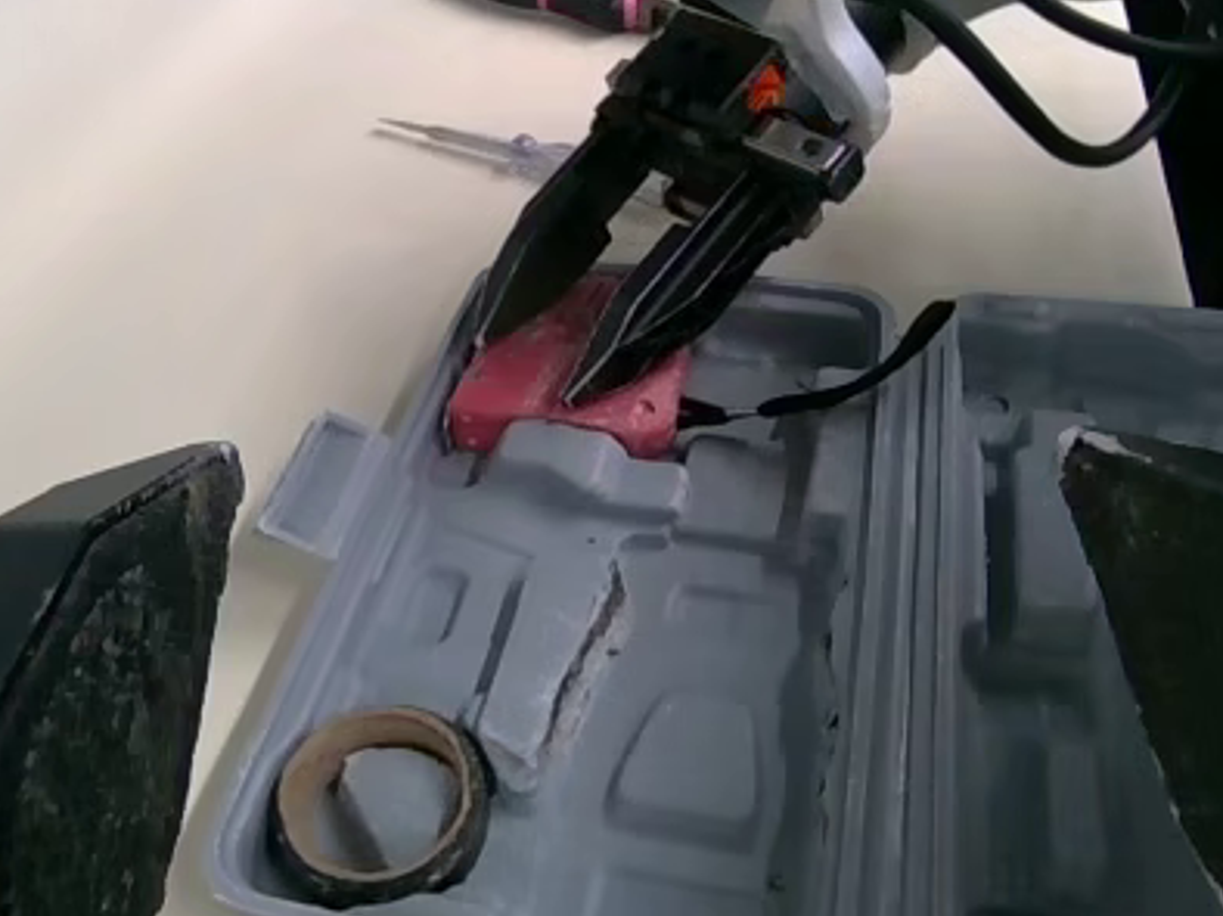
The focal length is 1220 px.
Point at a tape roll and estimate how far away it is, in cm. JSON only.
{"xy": [339, 886], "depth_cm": 22.3}
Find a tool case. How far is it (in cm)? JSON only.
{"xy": [789, 684], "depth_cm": 24.8}
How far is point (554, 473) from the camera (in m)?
0.29
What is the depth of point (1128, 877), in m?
0.21
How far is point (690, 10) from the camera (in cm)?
30.6
